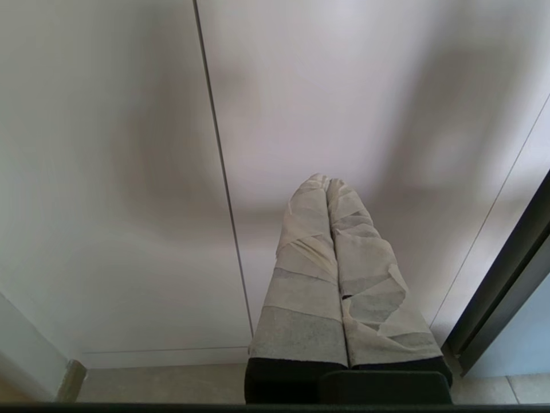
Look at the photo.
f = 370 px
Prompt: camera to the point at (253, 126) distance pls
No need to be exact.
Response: 50 cm

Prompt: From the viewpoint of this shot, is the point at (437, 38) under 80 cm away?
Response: yes

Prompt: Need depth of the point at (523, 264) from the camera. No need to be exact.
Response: 73 cm

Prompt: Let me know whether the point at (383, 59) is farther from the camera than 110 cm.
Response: no

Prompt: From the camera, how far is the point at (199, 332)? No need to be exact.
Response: 91 cm

